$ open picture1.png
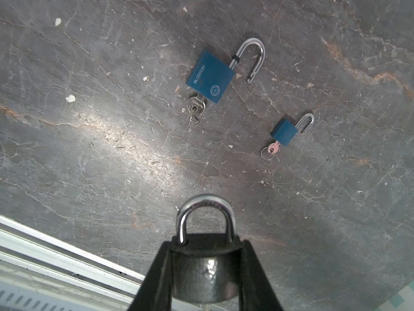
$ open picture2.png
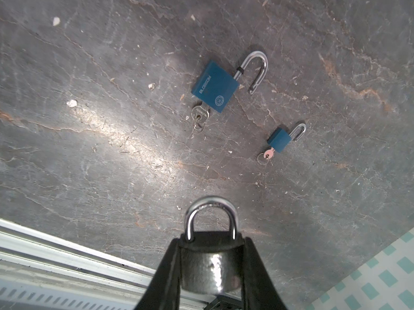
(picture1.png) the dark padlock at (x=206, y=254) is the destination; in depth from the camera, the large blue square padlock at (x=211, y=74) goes closer
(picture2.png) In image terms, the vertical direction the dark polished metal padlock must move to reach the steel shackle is up.
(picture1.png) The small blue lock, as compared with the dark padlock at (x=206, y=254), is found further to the right in the image.
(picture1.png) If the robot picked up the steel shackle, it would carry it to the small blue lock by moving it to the right in the frame.
